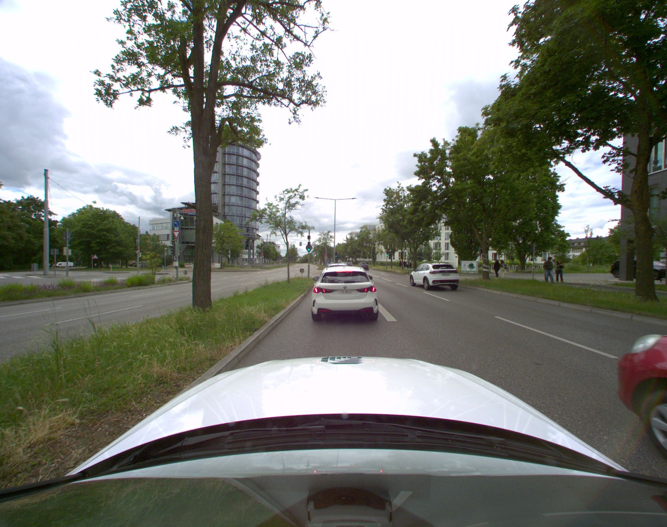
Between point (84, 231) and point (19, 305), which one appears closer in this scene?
point (19, 305)

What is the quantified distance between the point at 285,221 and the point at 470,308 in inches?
447

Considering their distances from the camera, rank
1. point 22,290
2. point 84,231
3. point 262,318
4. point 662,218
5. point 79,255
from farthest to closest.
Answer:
1. point 79,255
2. point 84,231
3. point 662,218
4. point 22,290
5. point 262,318

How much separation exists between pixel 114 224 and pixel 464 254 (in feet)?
207

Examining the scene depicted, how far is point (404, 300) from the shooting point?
10.2 metres

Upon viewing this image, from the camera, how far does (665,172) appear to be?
49.6ft

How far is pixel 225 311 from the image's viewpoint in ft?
20.7

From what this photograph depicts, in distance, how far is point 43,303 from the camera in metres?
11.0

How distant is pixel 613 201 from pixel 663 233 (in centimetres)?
926

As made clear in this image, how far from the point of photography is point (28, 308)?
9.68 meters

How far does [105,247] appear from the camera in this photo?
47044 mm

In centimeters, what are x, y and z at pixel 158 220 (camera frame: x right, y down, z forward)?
(-5563, -1256, 7744)

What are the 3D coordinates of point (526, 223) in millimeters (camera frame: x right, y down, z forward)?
(22264, -4491, 29522)

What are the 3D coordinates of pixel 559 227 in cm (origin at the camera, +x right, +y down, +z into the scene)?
(2660, -414, 2995)

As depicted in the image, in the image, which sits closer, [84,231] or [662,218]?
[662,218]

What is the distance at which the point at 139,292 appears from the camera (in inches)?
591

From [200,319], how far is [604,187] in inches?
516

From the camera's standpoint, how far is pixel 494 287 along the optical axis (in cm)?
1250

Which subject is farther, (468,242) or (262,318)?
(468,242)

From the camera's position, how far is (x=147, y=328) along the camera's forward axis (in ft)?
15.6

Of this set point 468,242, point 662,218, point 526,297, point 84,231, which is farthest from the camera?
point 84,231

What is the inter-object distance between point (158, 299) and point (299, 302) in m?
7.04

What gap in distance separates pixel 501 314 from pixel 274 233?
1362 centimetres
